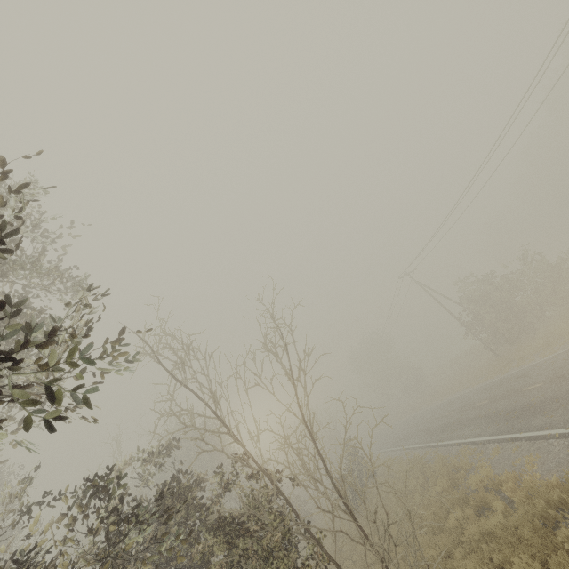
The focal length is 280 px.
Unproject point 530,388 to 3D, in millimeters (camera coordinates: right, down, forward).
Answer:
(12414, 5275, 14367)

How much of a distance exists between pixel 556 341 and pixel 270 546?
2175 cm

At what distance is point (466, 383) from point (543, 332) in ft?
35.3

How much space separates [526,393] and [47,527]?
1875 cm

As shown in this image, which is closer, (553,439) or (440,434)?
(553,439)

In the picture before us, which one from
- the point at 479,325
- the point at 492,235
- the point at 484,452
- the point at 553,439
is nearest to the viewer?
the point at 553,439

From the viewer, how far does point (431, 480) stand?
13.6 m

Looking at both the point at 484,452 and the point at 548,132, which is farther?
the point at 548,132

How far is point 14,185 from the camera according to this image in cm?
694

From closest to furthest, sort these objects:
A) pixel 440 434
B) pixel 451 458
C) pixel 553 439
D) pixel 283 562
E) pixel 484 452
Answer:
pixel 283 562, pixel 553 439, pixel 484 452, pixel 451 458, pixel 440 434

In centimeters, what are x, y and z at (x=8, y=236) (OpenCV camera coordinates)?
(-255, -44, 263)

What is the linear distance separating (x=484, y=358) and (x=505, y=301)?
8636 mm

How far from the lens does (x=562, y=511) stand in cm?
704

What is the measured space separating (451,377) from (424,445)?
2389cm

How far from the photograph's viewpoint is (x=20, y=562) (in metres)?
3.82

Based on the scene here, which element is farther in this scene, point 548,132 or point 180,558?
point 548,132

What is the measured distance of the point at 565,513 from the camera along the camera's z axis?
6.30 meters

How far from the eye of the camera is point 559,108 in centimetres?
3500

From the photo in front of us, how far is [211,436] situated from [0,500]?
71.8 ft

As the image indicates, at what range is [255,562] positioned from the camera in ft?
22.1

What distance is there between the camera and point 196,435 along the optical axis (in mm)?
25094
